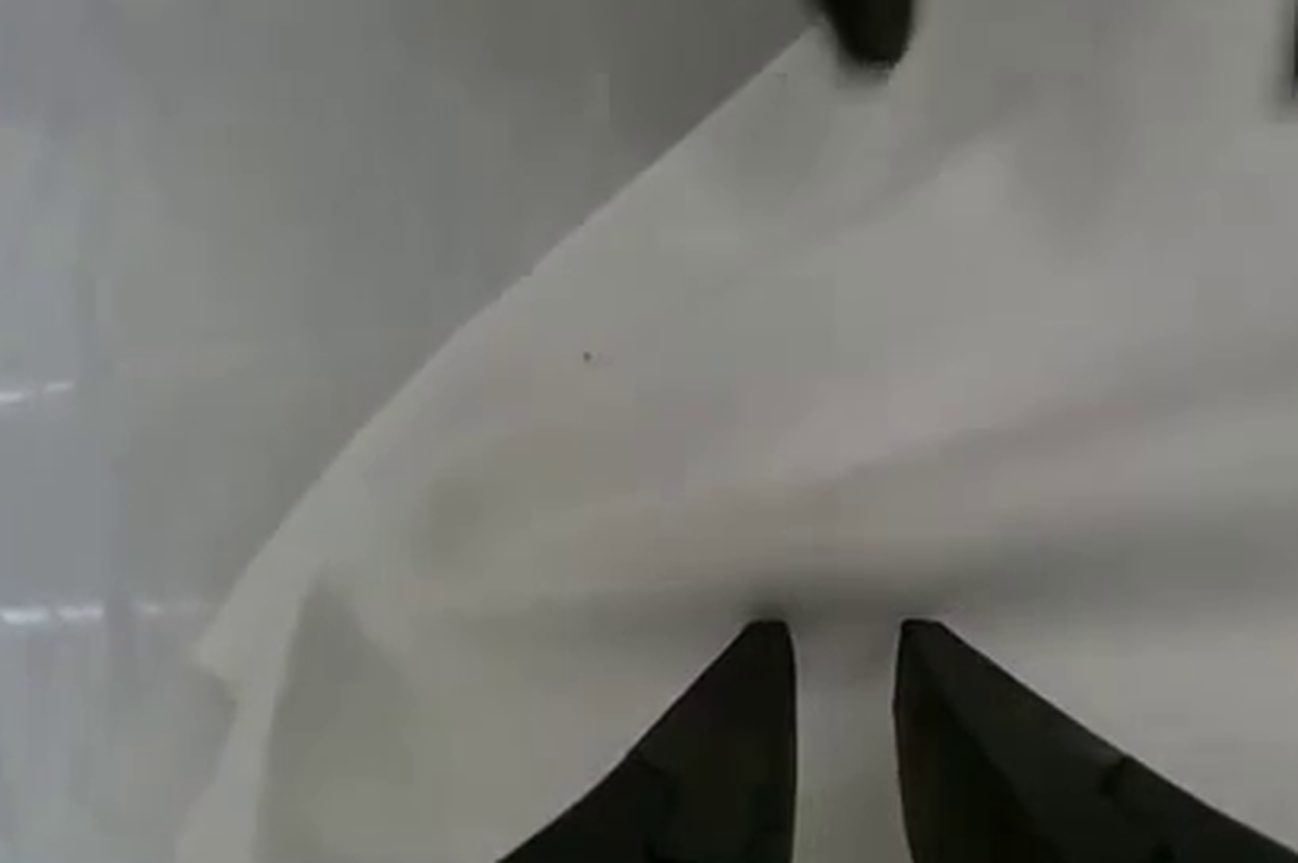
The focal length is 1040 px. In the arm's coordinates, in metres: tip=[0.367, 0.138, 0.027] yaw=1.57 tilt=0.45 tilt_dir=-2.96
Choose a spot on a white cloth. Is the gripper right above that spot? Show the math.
White cloth: at (839, 582)
Spot straight below the gripper: (843, 658)
Gap right in the picture ≈ 0.000 m
Gap up in the picture ≈ 0.010 m
Picture right, in the arm's axes = (cos(yaw), sin(yaw)) = (cos(1.57), sin(1.57)) = (0.001, 1.000)
Picture up, in the arm's axes = (-sin(yaw), cos(yaw)) = (-1.000, 0.001)
Move = gap right × picture right + gap up × picture up = 0.000 × (0.001, 1.000) + 0.010 × (-1.000, 0.001) = (-0.010, 0.000) m
Goal = tip + move = (0.367, 0.138) + (-0.010, 0.000) = (0.357, 0.138) m
Distance to move = √((-0.010)² + 0.000²) = 0.010 m
Lined up (within 0.02 m)? 0.010 < 0.02, so yes
